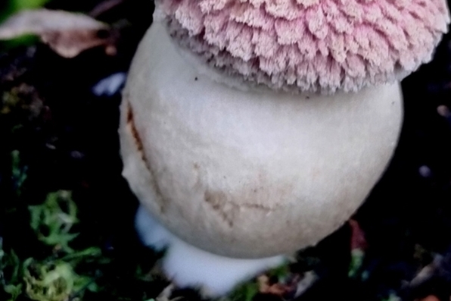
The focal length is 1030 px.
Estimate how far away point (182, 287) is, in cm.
18.6
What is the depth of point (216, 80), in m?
0.155
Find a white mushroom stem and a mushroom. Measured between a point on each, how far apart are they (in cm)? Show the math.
White mushroom stem: at (247, 154), depth ≈ 15.7 cm
Mushroom: at (271, 76), depth ≈ 14.7 cm
Offset in the image plane ≈ 1.2 cm
Depth offset = 15.7 - 14.7 = 1.0 cm
Straight-line distance = √(offset in the image plane² + depth offset²) = √(1.2² + 1.0²) = 1.6 cm
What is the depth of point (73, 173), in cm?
19.1
